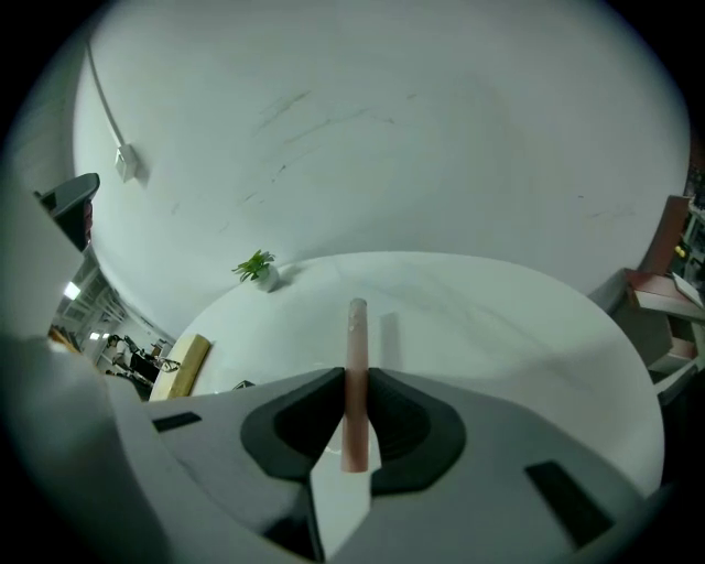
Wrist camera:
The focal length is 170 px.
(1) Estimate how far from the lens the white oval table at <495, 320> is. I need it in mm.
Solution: I'd estimate 118mm.
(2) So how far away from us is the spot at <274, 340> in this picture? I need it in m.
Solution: Roughly 0.232m from the viewpoint.
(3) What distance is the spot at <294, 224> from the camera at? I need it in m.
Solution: I'd estimate 0.326m.
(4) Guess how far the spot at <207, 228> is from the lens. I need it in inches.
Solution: Estimated at 14.1in.
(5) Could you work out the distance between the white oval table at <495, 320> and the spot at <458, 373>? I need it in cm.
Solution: About 5.9cm apart.
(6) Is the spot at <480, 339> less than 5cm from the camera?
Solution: no
